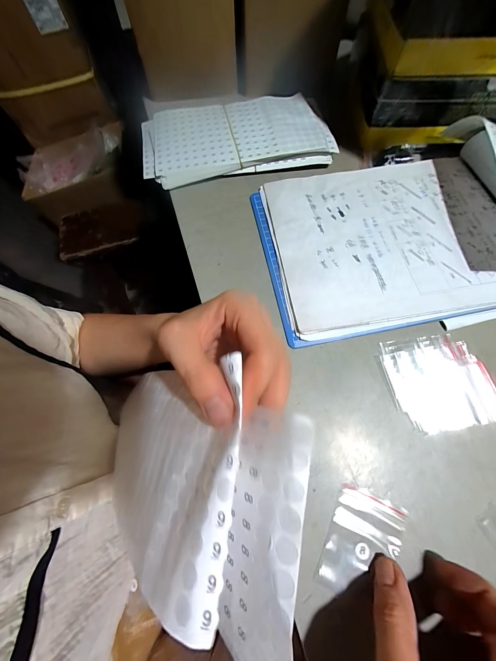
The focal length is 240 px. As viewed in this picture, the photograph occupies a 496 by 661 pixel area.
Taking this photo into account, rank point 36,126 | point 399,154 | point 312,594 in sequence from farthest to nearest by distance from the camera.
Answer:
point 36,126, point 399,154, point 312,594

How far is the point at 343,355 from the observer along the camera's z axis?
0.233 m

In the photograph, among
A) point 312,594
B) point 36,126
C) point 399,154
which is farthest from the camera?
point 36,126

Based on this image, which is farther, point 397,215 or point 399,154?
point 399,154

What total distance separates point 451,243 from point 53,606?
47.5 centimetres

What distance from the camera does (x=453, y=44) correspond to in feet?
0.810

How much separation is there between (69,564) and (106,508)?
49mm

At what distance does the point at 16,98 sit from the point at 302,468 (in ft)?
3.732

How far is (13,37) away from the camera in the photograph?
56.6cm

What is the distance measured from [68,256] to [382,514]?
31.83 inches

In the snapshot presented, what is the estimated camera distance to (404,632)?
0.136 m

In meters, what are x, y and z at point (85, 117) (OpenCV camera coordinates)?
(-0.504, -0.659, 0.747)

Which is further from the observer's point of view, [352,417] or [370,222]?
[370,222]

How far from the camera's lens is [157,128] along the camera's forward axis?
0.342 m

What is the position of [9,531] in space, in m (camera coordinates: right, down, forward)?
(-0.155, 0.131, 0.157)

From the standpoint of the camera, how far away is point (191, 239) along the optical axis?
28.5cm

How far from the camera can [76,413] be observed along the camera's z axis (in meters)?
0.236

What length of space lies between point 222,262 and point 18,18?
836 mm

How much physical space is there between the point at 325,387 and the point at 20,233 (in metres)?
1.587

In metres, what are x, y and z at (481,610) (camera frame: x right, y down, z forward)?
(0.137, 0.164, 0.142)

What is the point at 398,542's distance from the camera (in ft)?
0.587

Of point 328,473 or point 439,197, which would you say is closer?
point 328,473

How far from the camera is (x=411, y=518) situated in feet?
0.607
